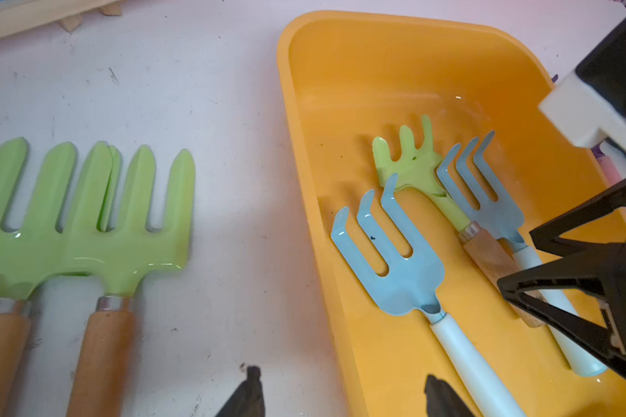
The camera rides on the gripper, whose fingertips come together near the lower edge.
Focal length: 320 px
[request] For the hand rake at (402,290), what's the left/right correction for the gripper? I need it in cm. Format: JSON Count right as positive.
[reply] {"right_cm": 4.6}
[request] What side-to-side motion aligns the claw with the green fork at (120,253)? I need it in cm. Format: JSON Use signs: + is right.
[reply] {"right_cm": -13.5}
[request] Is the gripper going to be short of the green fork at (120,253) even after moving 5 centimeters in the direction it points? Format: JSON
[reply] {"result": true}
